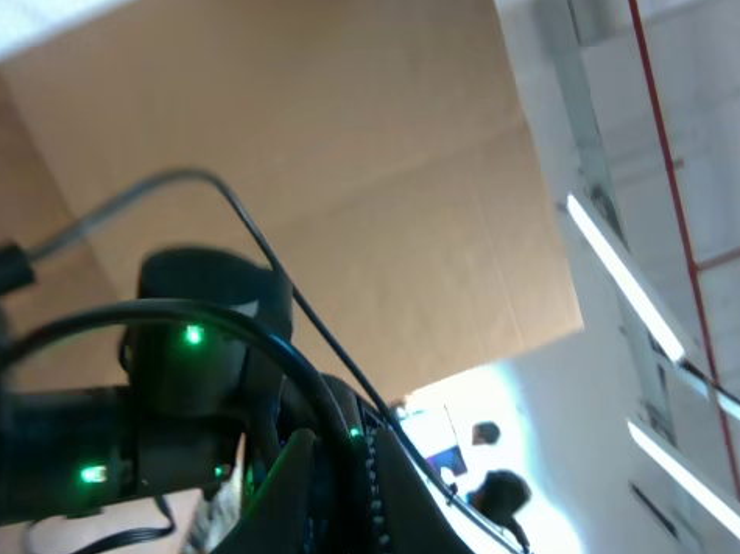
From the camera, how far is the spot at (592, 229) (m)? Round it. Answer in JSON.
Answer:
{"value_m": 3.2}
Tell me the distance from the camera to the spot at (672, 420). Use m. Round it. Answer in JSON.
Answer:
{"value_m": 3.7}
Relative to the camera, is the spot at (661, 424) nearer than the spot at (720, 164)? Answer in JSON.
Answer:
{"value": false}
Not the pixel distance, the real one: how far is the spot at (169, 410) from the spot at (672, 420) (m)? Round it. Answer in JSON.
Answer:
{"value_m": 4.3}
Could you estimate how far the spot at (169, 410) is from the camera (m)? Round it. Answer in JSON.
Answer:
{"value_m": 0.2}
